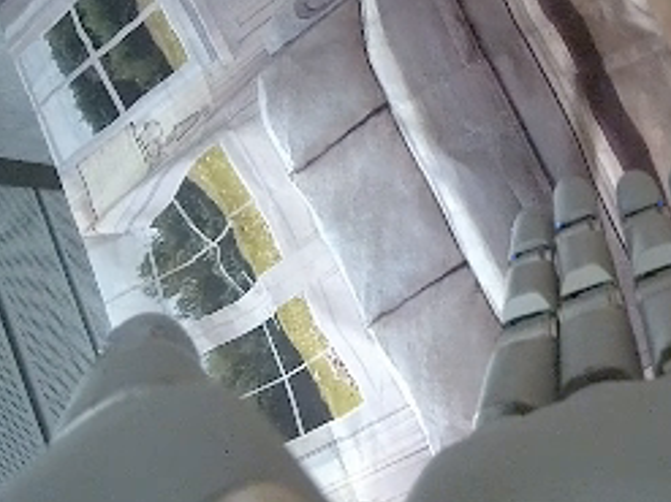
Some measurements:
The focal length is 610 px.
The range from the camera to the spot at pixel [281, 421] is 86 centimeters.
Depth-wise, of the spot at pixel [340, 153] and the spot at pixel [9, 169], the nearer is the spot at pixel [340, 153].
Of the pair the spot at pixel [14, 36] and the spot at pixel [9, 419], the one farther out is the spot at pixel [9, 419].
